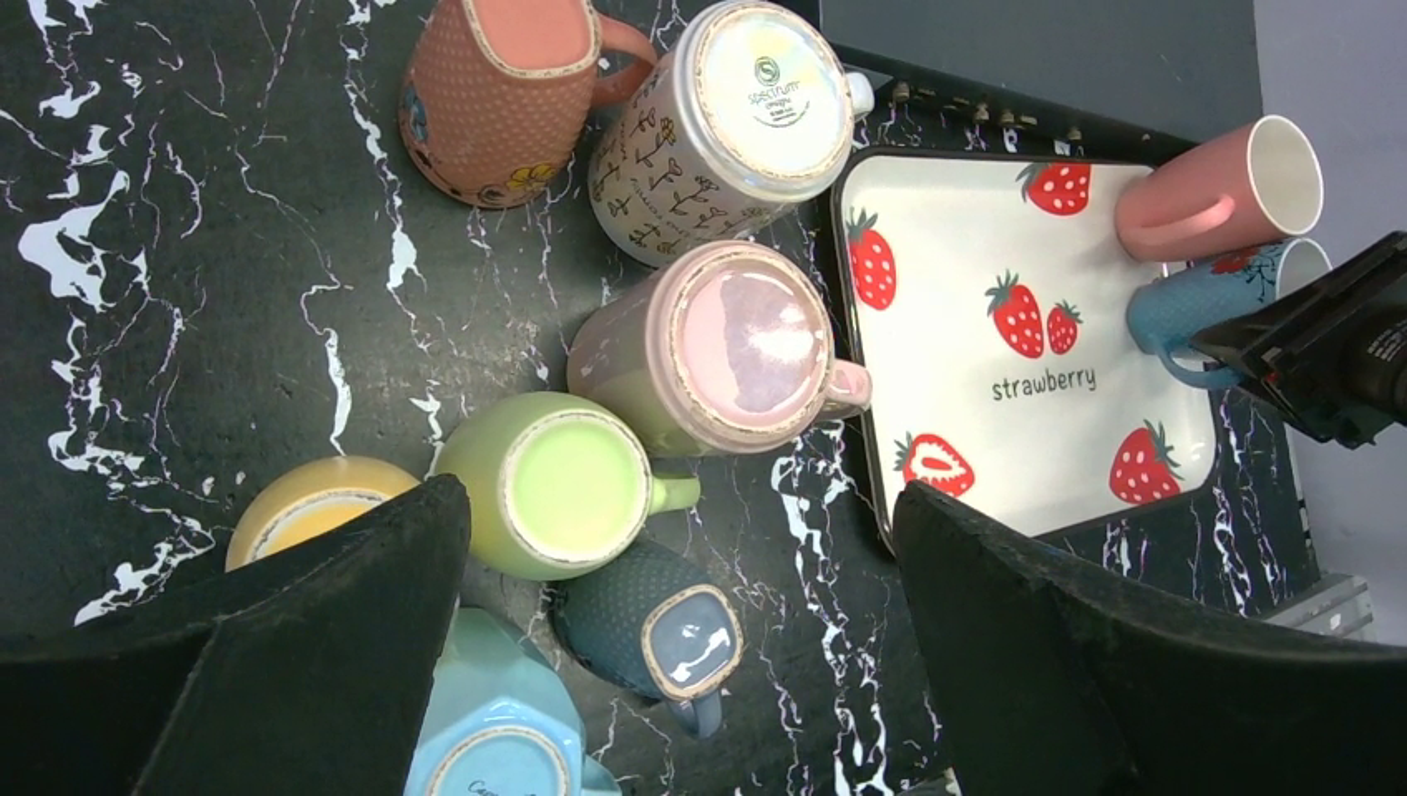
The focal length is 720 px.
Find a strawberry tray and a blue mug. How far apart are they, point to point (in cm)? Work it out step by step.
Strawberry tray: pixel (1027, 415), depth: about 49.7 cm
Blue mug: pixel (1233, 282), depth: about 48.2 cm
Offset in the image plane: about 16.2 cm
Depth offset = 49.7 - 48.2 = 1.5 cm
Straight-line distance = sqrt(offset in the image plane^2 + depth offset^2) = sqrt(16.2^2 + 1.5^2) = 16.3 cm
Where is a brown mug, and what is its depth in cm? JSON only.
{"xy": [500, 92], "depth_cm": 26.8}
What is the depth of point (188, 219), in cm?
30.0
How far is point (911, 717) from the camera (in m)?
0.439
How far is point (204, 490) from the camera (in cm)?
29.5
